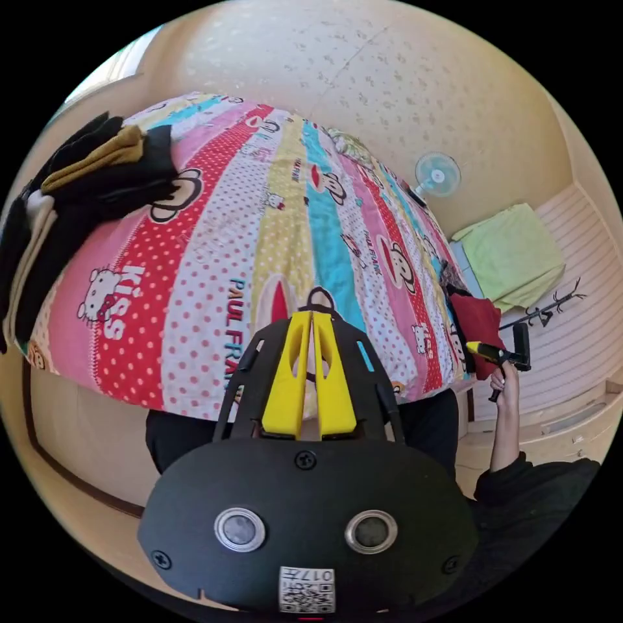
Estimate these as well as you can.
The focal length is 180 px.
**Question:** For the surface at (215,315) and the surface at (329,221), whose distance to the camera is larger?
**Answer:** The surface at (329,221) is further away.

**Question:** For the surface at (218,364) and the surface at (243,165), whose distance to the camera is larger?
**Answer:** The surface at (243,165) is further away.

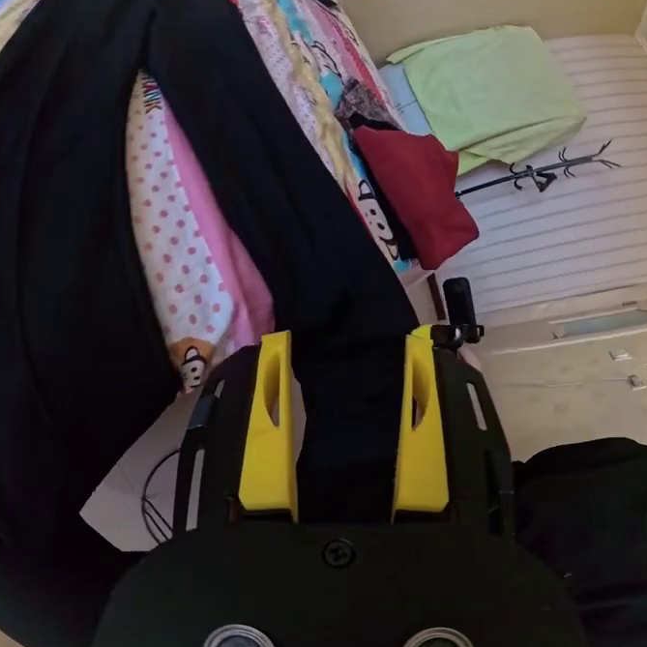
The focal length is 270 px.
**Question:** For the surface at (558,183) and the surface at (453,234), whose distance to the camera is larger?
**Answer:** The surface at (558,183) is further away.

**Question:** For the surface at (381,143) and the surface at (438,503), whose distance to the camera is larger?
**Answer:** The surface at (381,143) is further away.

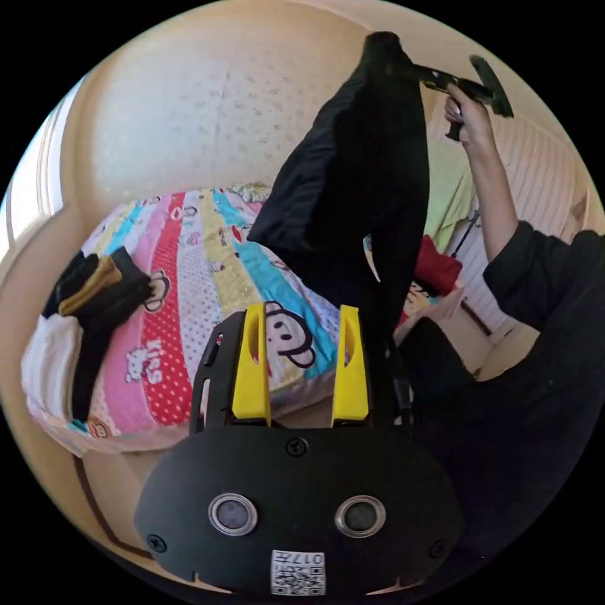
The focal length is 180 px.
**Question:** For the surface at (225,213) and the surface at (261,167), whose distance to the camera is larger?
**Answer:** The surface at (261,167) is further away.

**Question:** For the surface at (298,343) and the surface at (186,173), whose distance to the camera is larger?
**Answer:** The surface at (186,173) is further away.

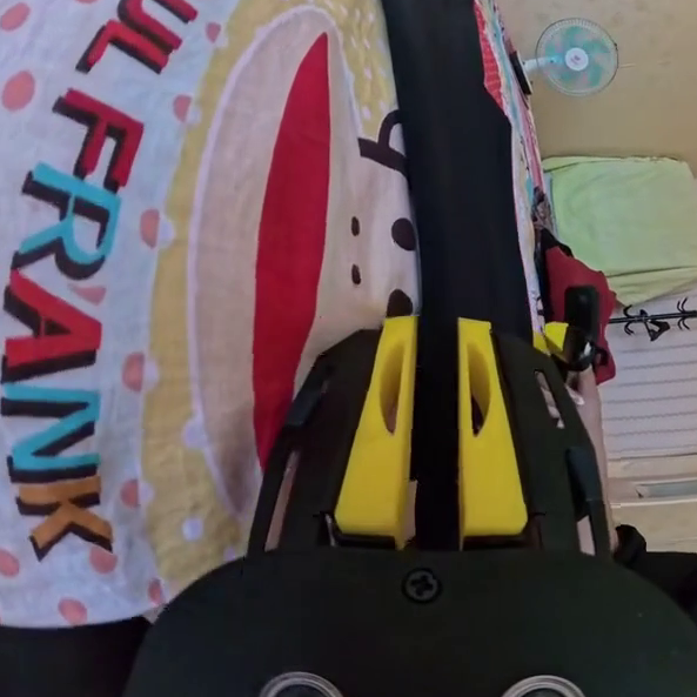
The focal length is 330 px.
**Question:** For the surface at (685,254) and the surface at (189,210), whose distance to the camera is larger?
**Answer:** The surface at (685,254) is further away.

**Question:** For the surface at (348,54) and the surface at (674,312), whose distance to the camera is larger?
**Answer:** The surface at (674,312) is further away.

